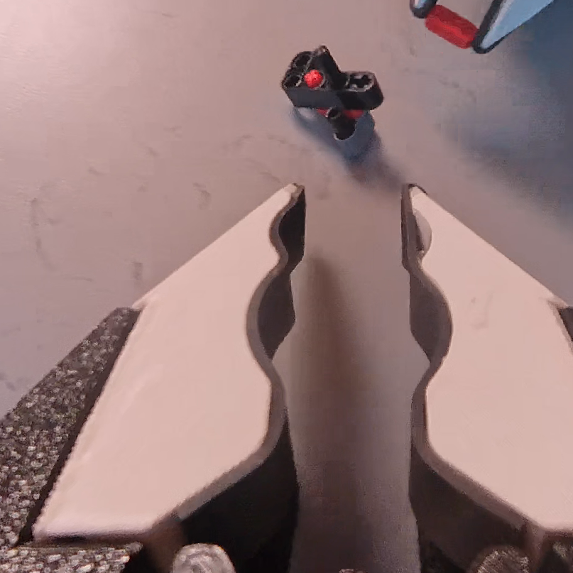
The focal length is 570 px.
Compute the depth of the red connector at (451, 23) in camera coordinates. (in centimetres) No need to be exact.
~15 cm.
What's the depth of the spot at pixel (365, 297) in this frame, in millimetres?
~162 mm.
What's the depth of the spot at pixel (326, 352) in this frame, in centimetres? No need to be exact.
~16 cm.
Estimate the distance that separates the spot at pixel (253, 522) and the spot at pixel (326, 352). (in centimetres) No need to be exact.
~9 cm.
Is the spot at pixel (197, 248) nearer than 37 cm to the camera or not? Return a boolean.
True
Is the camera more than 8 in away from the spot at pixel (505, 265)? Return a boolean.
False
